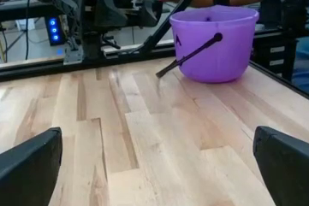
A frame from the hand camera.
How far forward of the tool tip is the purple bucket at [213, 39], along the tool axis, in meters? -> 0.421 m ahead.
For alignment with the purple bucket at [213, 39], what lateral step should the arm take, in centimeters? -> About 13.6 cm right.
